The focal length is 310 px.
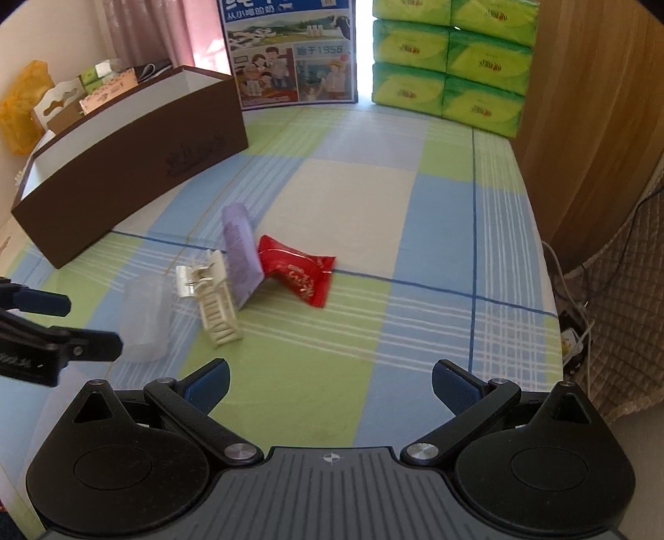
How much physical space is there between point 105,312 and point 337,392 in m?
0.25

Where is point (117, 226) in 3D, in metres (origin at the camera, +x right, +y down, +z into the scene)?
(-0.284, -0.081, 0.349)

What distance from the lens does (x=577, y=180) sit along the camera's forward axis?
0.51 metres

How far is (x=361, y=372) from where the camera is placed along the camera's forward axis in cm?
22.7

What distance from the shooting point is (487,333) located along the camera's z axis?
0.23 meters

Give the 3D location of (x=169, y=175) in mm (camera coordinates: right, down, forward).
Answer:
(-212, -150, 363)

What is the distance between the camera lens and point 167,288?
0.28 meters

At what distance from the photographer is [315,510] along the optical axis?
42mm

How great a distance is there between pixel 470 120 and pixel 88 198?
1.876ft

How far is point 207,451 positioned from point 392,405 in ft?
0.58

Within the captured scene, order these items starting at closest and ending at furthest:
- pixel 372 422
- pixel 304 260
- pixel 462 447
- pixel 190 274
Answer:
pixel 462 447, pixel 372 422, pixel 190 274, pixel 304 260

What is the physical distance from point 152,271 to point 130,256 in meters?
0.05

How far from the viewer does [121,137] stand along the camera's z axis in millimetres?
279

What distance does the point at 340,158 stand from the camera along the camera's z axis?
38.3cm

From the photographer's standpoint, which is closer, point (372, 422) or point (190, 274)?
point (372, 422)

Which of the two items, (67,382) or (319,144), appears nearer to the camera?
(67,382)

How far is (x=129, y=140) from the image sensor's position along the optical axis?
29.0cm

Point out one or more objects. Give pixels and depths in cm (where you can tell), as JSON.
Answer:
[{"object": "wooden panel", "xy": [589, 125]}, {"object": "milk carton box", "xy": [291, 54], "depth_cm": 41.2}]
